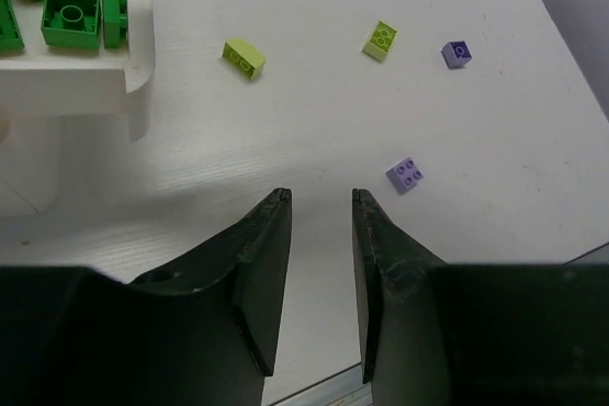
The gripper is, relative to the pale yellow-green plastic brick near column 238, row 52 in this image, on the right.
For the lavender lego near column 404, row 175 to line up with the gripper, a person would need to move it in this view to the left.
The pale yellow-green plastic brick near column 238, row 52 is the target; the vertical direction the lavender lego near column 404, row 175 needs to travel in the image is up.
